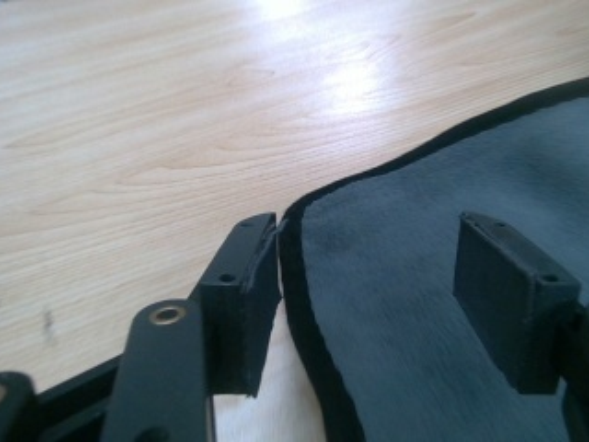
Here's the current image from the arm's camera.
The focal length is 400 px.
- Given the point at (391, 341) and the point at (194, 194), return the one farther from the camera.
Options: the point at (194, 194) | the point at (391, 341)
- the point at (194, 194)
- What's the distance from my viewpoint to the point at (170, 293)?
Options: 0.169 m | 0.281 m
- 0.169 m
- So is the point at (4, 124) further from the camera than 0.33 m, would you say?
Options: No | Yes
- No
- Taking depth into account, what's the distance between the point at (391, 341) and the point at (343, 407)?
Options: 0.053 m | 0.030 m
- 0.030 m
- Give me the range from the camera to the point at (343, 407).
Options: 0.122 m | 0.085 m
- 0.122 m
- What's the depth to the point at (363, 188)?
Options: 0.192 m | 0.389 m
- 0.192 m
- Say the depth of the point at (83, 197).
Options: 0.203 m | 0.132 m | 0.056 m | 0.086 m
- 0.203 m
